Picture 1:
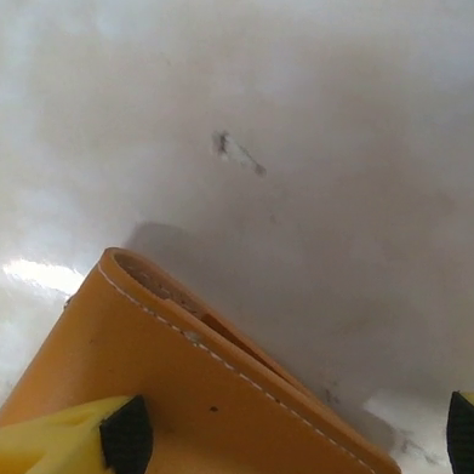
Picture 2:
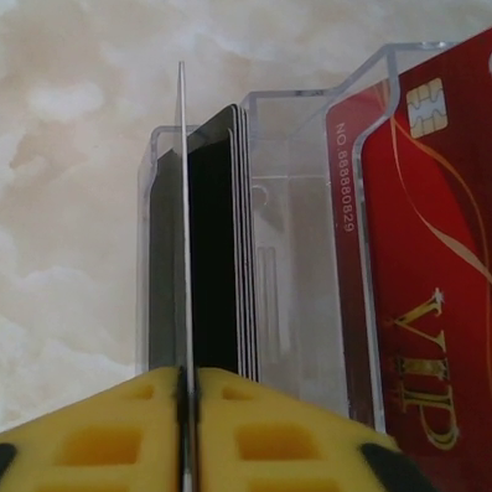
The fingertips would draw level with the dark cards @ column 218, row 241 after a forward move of 3 centimeters.
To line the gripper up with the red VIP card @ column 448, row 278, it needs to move 5 centimeters right.
